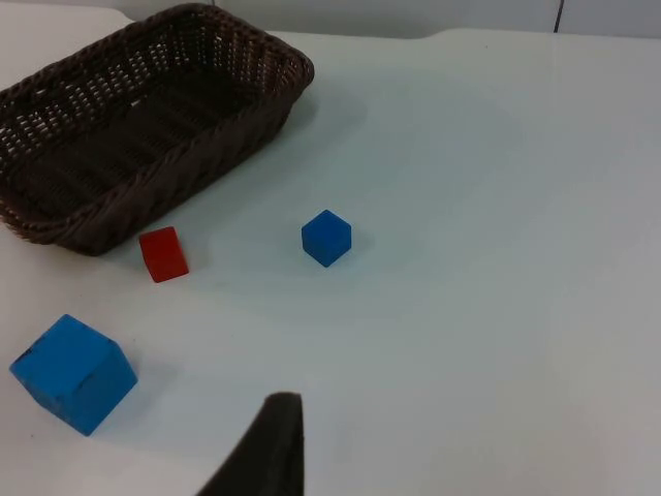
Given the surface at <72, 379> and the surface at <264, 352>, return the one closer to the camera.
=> The surface at <72, 379>.
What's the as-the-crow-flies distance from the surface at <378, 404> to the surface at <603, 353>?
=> 0.161m.
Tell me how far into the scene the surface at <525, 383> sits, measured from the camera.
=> 0.428m.
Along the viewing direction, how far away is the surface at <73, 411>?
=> 0.400m.
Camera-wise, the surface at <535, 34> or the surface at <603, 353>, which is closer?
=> The surface at <603, 353>.
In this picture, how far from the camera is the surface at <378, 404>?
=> 0.424m.
